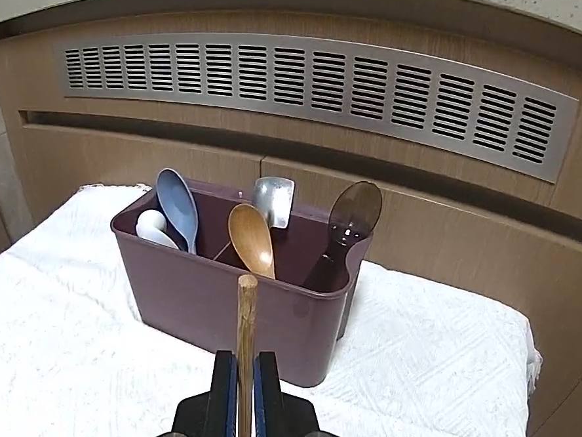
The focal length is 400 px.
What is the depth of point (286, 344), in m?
0.274
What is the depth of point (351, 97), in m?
0.322
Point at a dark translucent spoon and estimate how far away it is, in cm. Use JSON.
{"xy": [352, 213], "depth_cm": 26.9}
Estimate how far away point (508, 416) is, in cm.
25.4
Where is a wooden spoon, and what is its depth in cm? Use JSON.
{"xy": [251, 239], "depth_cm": 29.1}
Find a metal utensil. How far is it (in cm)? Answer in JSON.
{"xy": [274, 200], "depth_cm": 30.6}
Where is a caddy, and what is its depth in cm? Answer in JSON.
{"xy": [221, 298], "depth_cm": 27.7}
